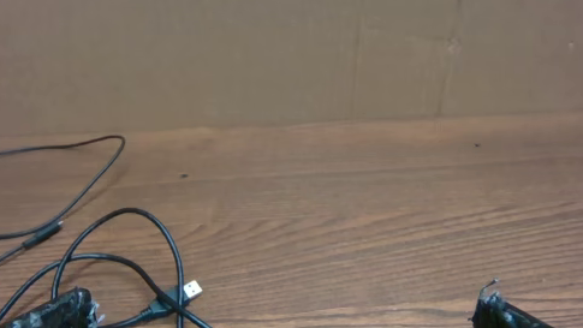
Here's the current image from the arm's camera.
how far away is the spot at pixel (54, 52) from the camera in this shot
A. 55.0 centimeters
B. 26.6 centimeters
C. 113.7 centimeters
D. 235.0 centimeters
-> A
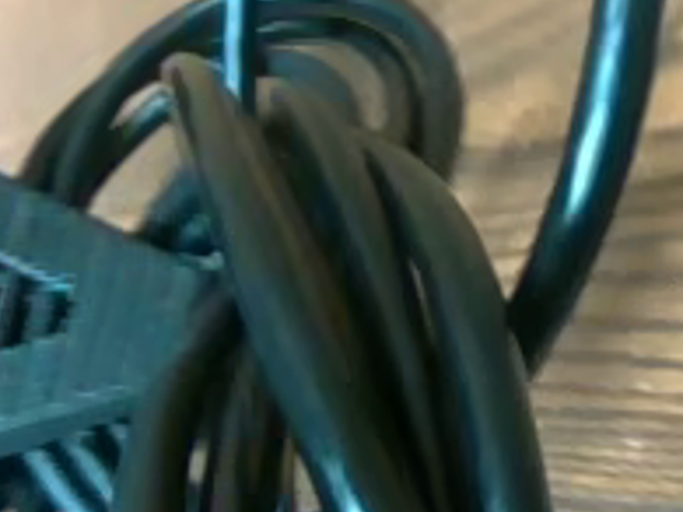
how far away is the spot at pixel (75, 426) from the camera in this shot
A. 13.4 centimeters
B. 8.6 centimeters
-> A
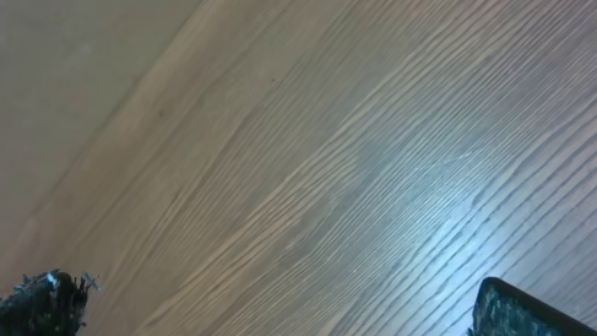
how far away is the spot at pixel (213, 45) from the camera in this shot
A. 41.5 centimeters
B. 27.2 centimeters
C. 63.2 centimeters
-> C
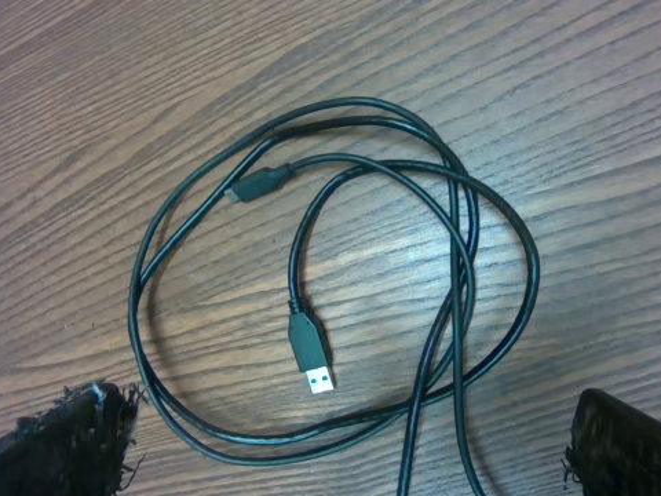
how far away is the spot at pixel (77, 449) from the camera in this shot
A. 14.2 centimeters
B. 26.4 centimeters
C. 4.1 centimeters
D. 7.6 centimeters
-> D
